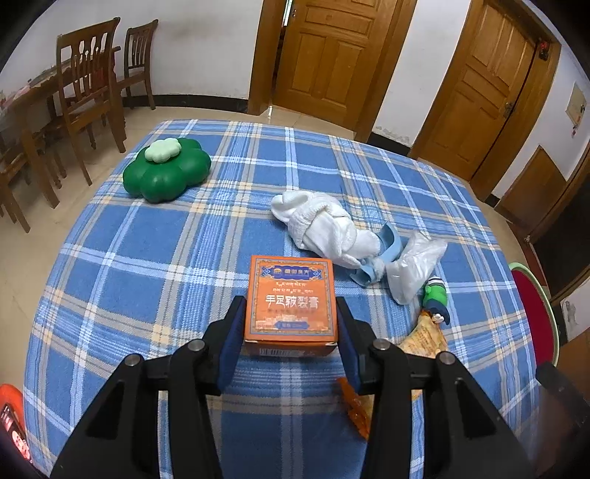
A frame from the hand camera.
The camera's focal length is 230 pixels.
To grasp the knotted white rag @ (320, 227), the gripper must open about 42 millimeters.
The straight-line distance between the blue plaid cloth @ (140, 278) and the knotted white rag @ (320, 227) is 140 millimeters.
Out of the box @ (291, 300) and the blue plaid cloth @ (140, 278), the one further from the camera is the blue plaid cloth.
